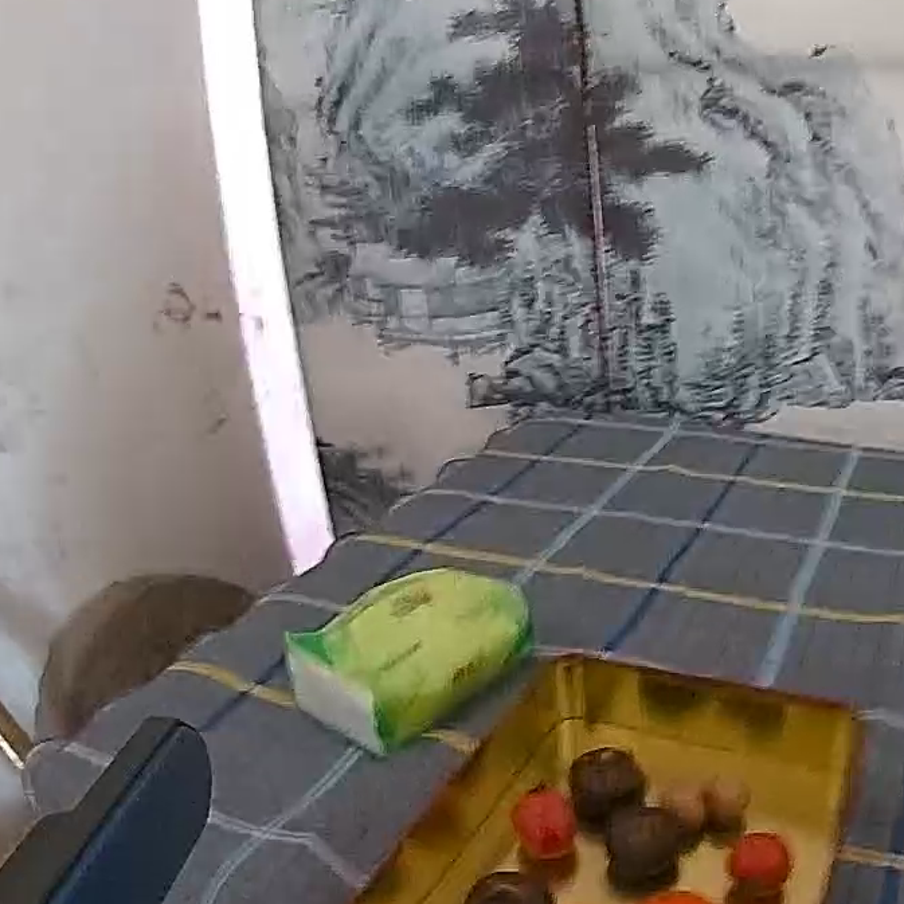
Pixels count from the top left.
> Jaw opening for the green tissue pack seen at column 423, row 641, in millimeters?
About 87 mm across.
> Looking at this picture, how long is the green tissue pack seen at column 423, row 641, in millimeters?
close to 154 mm
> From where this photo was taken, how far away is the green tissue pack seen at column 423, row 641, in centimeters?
Looks like 47.6 cm.
